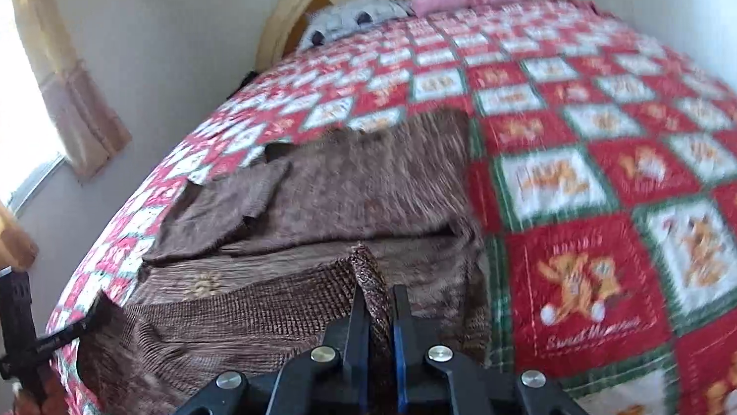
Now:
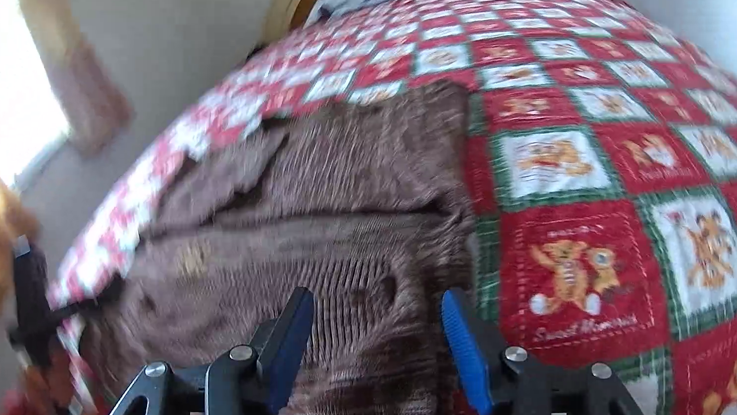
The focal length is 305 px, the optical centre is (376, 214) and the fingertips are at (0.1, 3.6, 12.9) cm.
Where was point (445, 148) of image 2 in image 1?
[449, 172]
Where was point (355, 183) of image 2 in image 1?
[366, 210]
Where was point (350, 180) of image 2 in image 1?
[360, 206]
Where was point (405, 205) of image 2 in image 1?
[417, 229]
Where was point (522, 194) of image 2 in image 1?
[526, 213]
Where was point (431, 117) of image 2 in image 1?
[433, 142]
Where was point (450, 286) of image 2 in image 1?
[466, 303]
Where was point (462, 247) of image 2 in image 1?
[475, 266]
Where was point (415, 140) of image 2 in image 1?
[420, 165]
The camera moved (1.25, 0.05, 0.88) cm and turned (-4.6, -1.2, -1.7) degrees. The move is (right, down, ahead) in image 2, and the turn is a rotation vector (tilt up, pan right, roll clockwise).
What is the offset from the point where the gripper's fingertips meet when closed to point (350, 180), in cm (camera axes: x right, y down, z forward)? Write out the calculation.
Match in image 1: (360, 206)
Lens distortion: small
With the camera's turn undone = (360, 206) rotated by (4.6, 1.2, 1.7) degrees = (367, 181)
Shift in x = 367 - 350 = 17 px
Pixels from centre = 367 - 376 = -9 px
Depth = (focal length * move right - pixels from centre * move ahead) / shift = (305 * 1.25 - (-9) * 0.88) / 17 = (381.25 - (-7.92)) / 17 = 389.17 / 17 = 22.9 cm
Right of the camera = (x - centre x) * depth / focal length = (350 - 376) * 22.9 / 305 = -2.0 cm
Down from the camera = (y - centre y) * depth / focal length = (180 - 214) * 22.9 / 305 = -2.6 cm
From the fingertips = (right, down, depth) - fingertips = (-2.0, -2.6, 22.9) - (0.1, 3.6, 12.9) = (-2.1, -6.2, 10.0) cm
Between the fingers? no
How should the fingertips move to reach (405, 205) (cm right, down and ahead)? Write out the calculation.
Match in image 1: (417, 229)
Lens distortion: small
With the camera's turn undone = (417, 229) rotated by (4.6, 1.2, 1.7) degrees = (423, 206)
Shift in x = 423 - 405 = 18 px
Pixels from centre = 423 - 376 = 47 px
Depth = (focal length * move right - pixels from centre * move ahead) / shift = (305 * 1.25 - 47 * 0.88) / 18 = (381.25 - 41.36) / 18 = 339.89 / 18 = 18.9 cm
Right of the camera = (x - centre x) * depth / focal length = (405 - 376) * 18.9 / 305 = 1.8 cm
Down from the camera = (y - centre y) * depth / focal length = (205 - 214) * 18.9 / 305 = -0.6 cm
From the fingertips = (right, down, depth) - fingertips = (1.8, -0.6, 18.9) - (0.1, 3.6, 12.9) = (1.7, -4.2, 6.0) cm
Between the fingers? no
